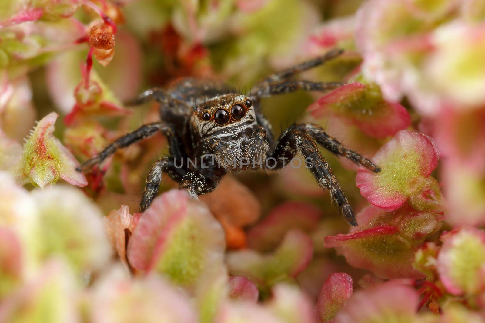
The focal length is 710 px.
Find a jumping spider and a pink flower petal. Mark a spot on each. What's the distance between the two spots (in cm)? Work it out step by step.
Jumping spider: pixel (232, 134), depth ≈ 2.6 cm
Pink flower petal: pixel (386, 240), depth ≈ 2.1 cm
Difference in the image plane ≈ 0.6 cm
Depth difference = 2.6 - 2.1 = 0.5 cm
Distance = √(difference in the image plane² + depth difference²) = √(0.6² + 0.5²) = 0.8 cm
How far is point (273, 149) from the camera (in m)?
0.03
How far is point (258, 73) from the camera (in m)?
0.03
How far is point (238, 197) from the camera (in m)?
0.03
